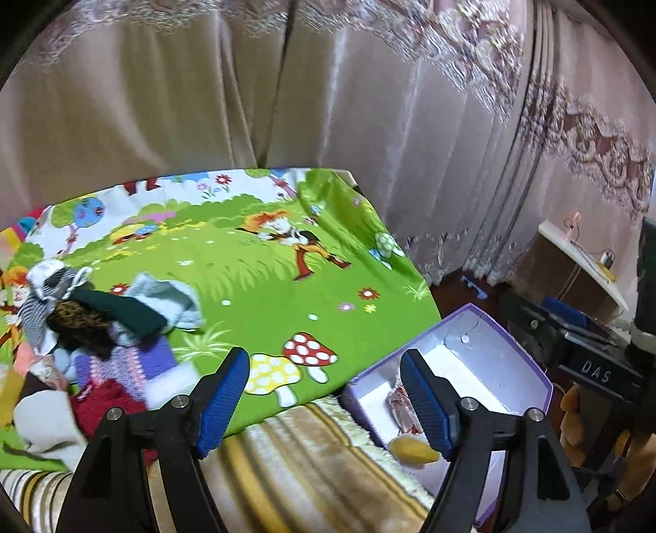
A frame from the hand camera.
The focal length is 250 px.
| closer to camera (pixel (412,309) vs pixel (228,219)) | pixel (412,309) |
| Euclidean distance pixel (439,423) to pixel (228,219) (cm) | 54.9 |
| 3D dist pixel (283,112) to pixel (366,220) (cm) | 38.0 |
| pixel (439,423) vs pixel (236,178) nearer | pixel (439,423) |
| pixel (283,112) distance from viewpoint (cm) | 54.6 |
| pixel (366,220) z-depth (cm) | 48.2 |
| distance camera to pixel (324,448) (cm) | 16.2 |
